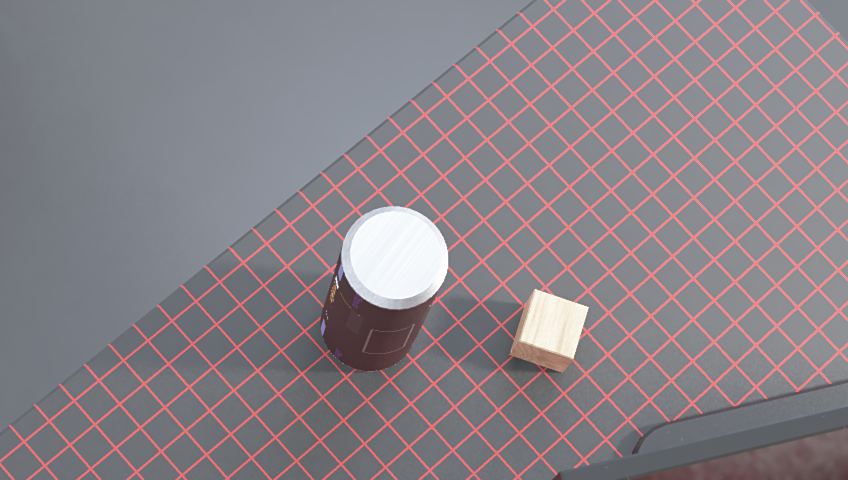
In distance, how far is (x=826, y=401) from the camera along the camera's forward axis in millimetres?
1213

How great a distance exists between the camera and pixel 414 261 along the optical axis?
107.7 centimetres

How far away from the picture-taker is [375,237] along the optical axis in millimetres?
1078

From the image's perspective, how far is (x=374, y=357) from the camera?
1.16m

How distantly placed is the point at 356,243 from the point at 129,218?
87.3 cm

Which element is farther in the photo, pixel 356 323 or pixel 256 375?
pixel 256 375

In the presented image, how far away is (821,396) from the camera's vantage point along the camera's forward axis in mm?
1214

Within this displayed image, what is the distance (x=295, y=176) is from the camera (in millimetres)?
1950

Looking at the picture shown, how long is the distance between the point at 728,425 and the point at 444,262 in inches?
8.59

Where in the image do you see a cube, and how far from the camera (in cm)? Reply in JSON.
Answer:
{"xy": [549, 331], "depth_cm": 118.3}

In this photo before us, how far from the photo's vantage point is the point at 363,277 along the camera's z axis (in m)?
1.07

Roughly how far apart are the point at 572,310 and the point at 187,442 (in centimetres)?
21.9

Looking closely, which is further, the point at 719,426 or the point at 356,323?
the point at 719,426

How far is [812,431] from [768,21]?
23.23 inches

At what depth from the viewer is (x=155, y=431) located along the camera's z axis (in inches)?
46.09

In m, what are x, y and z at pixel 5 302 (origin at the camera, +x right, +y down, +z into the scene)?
(-0.359, 0.054, 1.882)

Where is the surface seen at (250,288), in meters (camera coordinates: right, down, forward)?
(-0.095, 0.027, 1.201)

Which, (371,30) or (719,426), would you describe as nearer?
(719,426)
